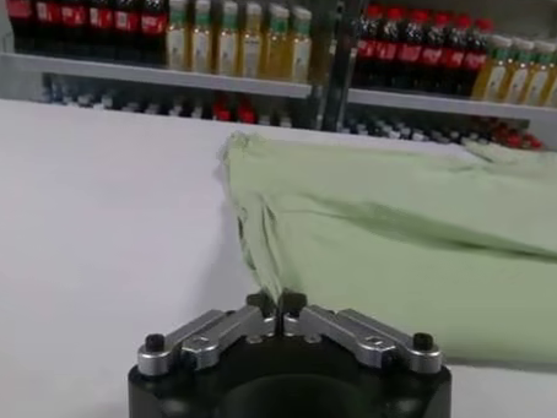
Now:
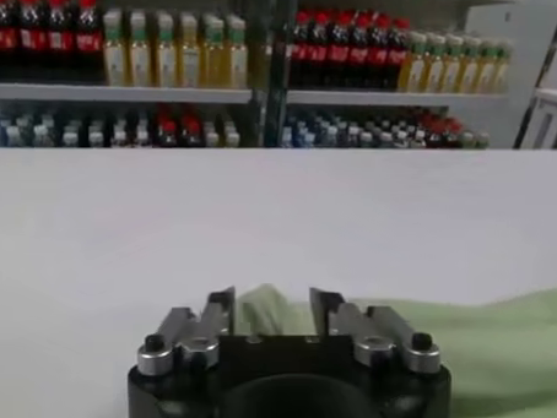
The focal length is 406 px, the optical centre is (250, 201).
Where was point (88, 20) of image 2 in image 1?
[154, 2]
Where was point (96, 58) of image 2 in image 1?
[158, 40]
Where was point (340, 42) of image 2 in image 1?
[412, 40]
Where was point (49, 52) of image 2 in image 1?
[115, 31]
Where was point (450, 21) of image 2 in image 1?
[542, 28]
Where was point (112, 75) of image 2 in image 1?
[172, 59]
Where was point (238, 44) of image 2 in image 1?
[302, 36]
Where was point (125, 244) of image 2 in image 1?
[141, 205]
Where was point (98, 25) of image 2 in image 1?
[164, 7]
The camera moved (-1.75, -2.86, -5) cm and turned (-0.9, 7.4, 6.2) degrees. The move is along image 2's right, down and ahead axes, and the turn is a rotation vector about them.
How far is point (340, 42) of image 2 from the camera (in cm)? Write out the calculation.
Same point in image 1: (412, 40)
Lens distortion: small
Corrected for the turn = (412, 40) rotated by (0.9, -7.4, -6.2) degrees = (337, 26)
Shift in y = 26 − 42 = -16 px
Pixels from centre = 26 − 201 = -175 px
Depth = (focal length × move down − pixels from centre × move ahead) ÷ shift = (406 × (-2.86) − (-175) × (-5)) ÷ (-16) = (-1161.16 − 875) ÷ (-16) = -2036.16 ÷ (-16) = 127.3 cm
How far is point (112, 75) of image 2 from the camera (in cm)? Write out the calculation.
Same point in image 1: (172, 59)
Lens distortion: small
Corrected for the turn = (172, 59) rotated by (0.9, -7.4, -6.2) degrees = (99, 59)
Shift in y = 59 − 75 = -16 px
Pixels from centre = 59 − 201 = -142 px
Depth = (focal length × move down − pixels from centre × move ahead) ÷ shift = (406 × (-2.86) − (-142) × (-5)) ÷ (-16) = (-1161.16 − 710) ÷ (-16) = -1871.16 ÷ (-16) = 116.9 cm
